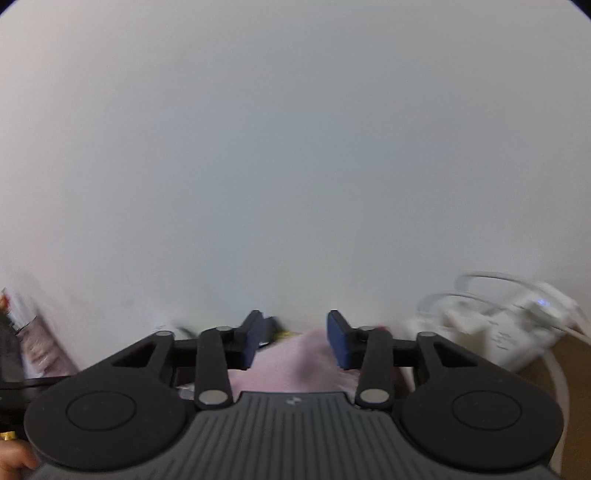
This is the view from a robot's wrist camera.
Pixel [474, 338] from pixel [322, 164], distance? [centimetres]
22 cm.
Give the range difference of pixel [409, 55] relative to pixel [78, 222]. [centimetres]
-18 cm.
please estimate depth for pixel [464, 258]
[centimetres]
27 cm.
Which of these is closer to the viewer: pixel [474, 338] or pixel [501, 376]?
Pixel [501, 376].
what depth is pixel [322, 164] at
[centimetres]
27 cm.
